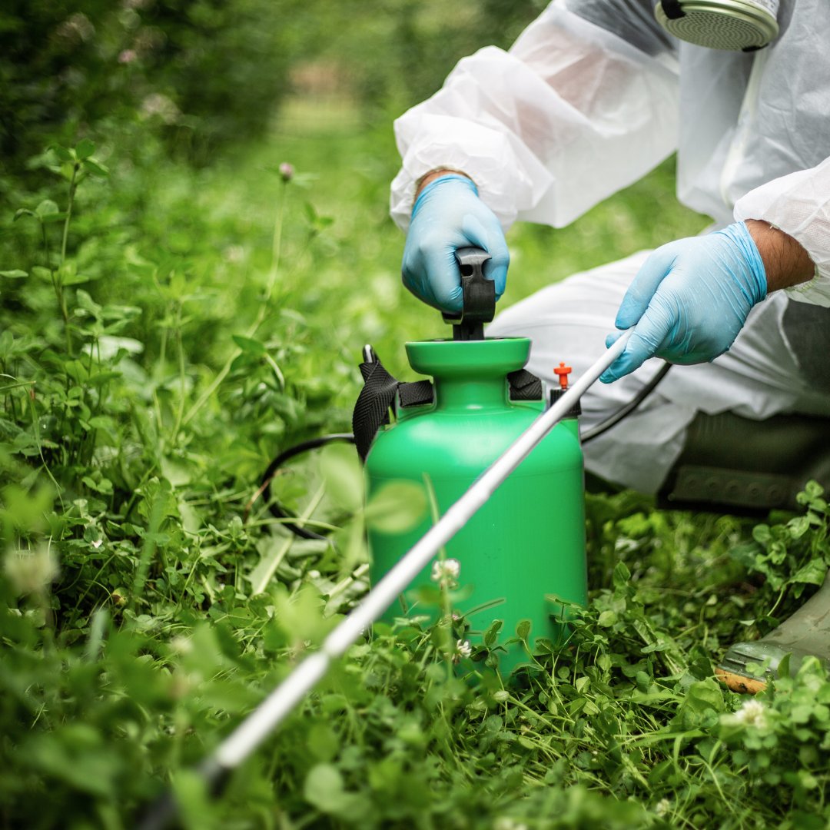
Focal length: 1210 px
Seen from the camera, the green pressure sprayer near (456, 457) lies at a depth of 39.1 in.
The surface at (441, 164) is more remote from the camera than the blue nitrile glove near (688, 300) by 7.9 in.
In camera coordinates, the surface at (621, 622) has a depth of 40.9 in.
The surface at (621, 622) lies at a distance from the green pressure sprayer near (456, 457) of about 8.2 in.
